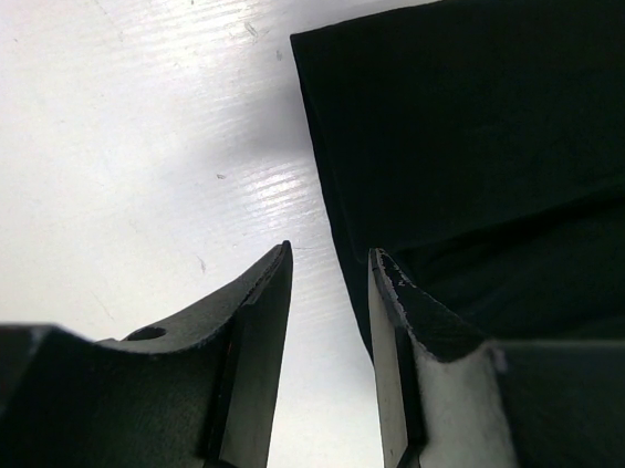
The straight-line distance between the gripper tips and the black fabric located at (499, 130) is 10.7 centimetres.
